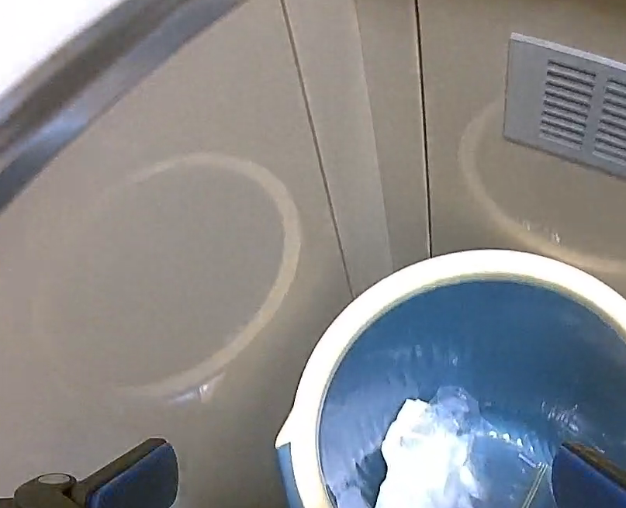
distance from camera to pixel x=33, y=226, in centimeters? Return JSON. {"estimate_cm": 22}
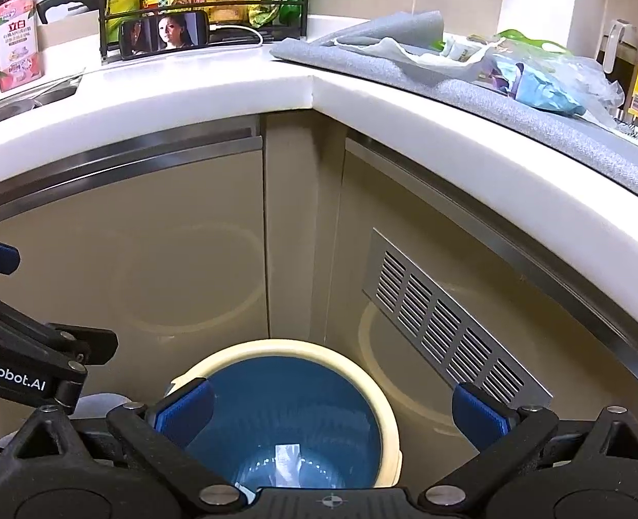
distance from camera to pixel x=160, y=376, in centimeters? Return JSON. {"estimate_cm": 49}
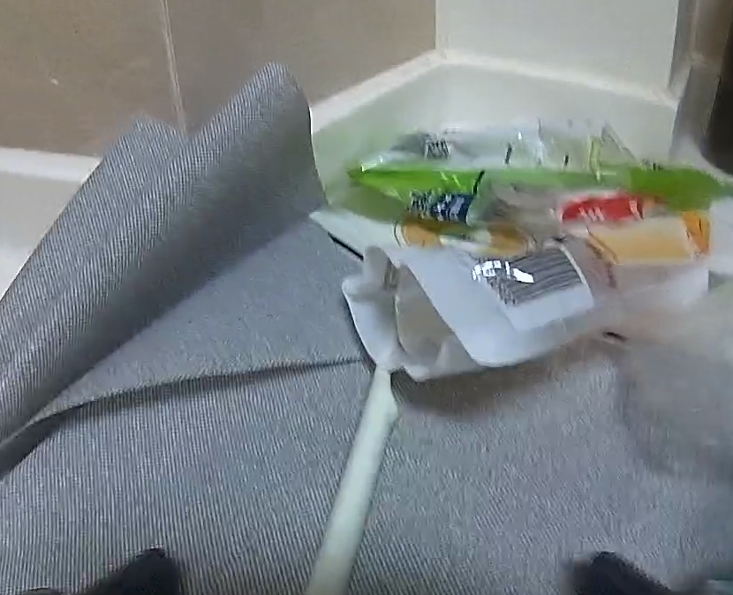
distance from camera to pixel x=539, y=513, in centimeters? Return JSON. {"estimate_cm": 17}
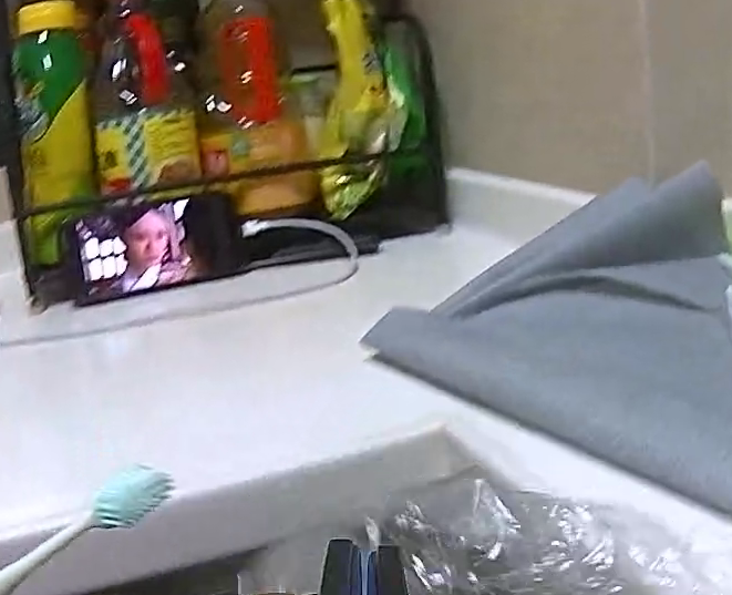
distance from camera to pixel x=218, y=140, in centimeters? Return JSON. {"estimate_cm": 76}
